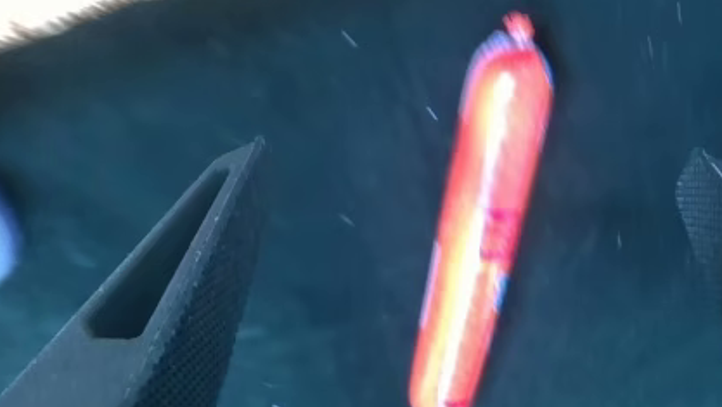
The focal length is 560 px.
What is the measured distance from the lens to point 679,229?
210mm

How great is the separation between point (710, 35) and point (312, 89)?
0.138 m

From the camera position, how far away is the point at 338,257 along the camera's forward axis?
23.5 centimetres

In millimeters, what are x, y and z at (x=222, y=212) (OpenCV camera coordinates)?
(-25, 2, 107)

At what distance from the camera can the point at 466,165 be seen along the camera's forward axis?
0.623 ft

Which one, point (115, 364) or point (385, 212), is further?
point (385, 212)

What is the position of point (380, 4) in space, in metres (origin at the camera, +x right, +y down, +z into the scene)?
(0.007, -0.066, 0.186)

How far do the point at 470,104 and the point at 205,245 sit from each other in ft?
0.373

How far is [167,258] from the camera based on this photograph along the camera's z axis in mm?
99

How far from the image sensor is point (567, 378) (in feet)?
0.822

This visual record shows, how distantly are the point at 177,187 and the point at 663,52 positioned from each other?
186 mm

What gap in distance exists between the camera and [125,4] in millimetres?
198

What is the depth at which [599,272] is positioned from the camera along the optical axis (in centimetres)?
22.3

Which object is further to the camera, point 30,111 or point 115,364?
point 30,111

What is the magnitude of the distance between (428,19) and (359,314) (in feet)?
0.419

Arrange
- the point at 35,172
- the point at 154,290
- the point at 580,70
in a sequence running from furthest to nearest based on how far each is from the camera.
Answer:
the point at 35,172, the point at 580,70, the point at 154,290

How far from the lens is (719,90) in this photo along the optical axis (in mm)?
181

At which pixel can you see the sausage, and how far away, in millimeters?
(483,222), 192 millimeters
